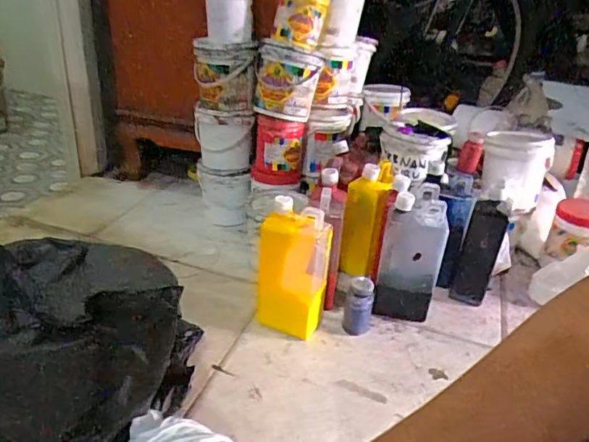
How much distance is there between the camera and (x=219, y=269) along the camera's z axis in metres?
0.976

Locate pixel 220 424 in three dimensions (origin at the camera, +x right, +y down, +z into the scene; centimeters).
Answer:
(-9.5, 26.3, 65.2)

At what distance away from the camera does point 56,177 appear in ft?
4.941

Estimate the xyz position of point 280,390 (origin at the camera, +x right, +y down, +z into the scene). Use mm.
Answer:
(-19, 240, 717)

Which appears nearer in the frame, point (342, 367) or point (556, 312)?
point (556, 312)

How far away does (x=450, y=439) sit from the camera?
0.331 m

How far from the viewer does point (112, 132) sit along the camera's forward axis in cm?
123.3

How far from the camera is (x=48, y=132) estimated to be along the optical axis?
183.2 cm

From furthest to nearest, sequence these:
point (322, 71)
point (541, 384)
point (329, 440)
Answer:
point (322, 71) > point (329, 440) > point (541, 384)

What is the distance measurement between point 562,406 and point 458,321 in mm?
599

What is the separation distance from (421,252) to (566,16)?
210.7 centimetres

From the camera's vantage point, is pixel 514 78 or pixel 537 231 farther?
pixel 514 78

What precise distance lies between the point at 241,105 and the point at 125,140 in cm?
38.2

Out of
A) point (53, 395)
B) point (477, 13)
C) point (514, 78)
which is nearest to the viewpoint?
point (53, 395)

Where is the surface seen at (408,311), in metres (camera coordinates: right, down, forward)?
(0.197, 0.158, 0.878)

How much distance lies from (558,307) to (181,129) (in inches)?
38.95

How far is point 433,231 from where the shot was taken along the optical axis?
0.800m

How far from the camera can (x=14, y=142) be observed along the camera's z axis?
1730 mm

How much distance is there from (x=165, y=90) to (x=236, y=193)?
0.258 meters

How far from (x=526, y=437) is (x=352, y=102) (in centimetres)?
99.1

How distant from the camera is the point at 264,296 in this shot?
813mm

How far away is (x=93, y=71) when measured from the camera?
111.4cm

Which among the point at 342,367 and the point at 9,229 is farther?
the point at 9,229
